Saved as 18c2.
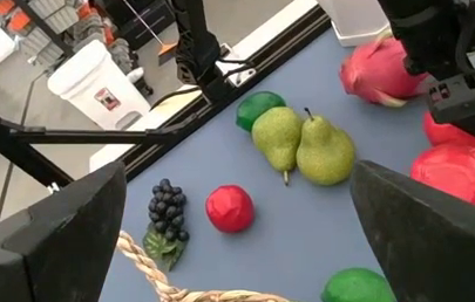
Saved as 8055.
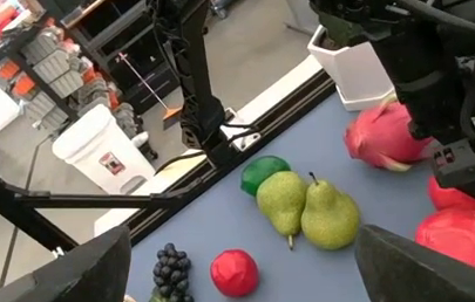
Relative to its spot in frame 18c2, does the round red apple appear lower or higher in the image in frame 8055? lower
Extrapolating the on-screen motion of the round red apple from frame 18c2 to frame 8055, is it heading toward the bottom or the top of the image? the bottom
